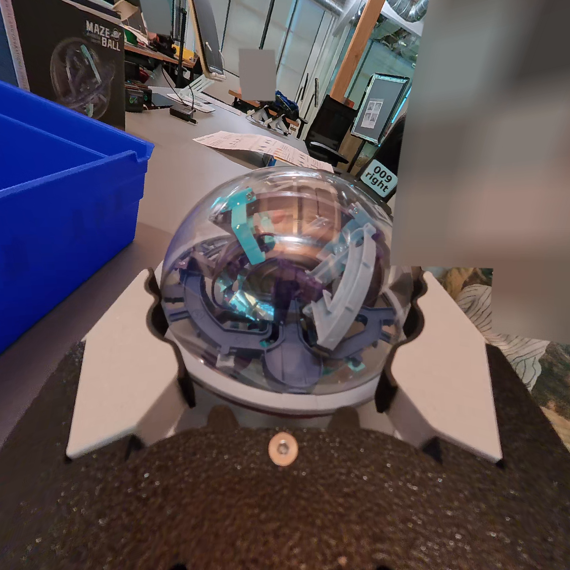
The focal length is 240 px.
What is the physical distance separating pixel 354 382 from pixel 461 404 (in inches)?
2.05

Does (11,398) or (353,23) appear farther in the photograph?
(353,23)

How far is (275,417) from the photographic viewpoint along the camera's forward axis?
17.6cm

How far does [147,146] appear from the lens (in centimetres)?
21.4

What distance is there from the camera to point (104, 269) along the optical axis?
22.1cm

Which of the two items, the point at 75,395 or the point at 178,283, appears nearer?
the point at 75,395

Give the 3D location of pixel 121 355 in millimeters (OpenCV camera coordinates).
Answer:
(-51, 22, 75)

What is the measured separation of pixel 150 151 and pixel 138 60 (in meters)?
3.791

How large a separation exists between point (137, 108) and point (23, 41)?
1.468ft

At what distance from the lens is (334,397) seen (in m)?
0.106

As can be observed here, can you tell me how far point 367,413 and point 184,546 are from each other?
7.91 inches

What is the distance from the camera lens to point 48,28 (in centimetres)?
27.5

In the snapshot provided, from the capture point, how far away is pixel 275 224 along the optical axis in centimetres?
11.6

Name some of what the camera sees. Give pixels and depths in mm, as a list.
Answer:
- blue bin (71,185): 140 mm
- dark product box (74,61): 314 mm
- maze ball (277,277): 111 mm

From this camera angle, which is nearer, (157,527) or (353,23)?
(157,527)

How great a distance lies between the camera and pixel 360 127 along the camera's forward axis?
1.493 m

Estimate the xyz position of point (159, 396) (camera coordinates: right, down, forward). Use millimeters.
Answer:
(-33, 30, 63)

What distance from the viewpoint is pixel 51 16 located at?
0.897ft
